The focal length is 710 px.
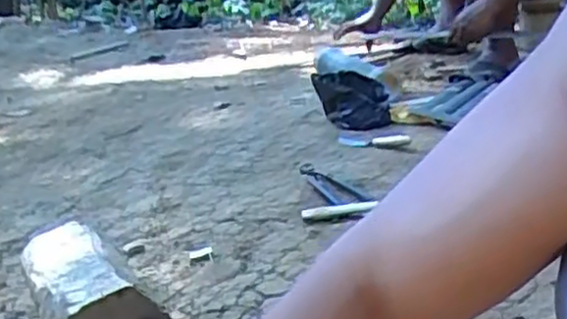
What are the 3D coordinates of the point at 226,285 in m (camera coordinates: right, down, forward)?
(-0.086, 0.193, 1.095)

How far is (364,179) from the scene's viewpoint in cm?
142.1

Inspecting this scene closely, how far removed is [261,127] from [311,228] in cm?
70.8

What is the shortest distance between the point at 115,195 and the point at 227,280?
23.19 inches

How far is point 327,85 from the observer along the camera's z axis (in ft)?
5.698

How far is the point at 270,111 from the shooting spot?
81.96 inches

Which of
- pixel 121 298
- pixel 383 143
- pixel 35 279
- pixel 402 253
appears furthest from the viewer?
pixel 383 143

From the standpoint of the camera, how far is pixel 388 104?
5.774ft

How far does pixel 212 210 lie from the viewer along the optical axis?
4.669 feet

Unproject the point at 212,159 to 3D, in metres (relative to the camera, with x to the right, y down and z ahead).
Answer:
(-0.165, 0.002, 1.718)

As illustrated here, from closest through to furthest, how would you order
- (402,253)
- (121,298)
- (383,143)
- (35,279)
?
(402,253)
(121,298)
(35,279)
(383,143)

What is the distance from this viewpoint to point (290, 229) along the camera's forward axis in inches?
49.97

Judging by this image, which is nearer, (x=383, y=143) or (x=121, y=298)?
(x=121, y=298)

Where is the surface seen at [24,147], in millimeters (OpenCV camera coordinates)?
(-722, -29, 2107)

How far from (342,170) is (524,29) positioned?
3.229ft

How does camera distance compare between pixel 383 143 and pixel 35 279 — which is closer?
pixel 35 279

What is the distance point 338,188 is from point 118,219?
0.456 meters

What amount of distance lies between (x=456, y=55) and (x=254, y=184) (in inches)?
44.35

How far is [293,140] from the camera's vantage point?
5.687 feet

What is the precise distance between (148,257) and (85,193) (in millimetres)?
462

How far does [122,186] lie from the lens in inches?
65.54

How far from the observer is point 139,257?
1275mm
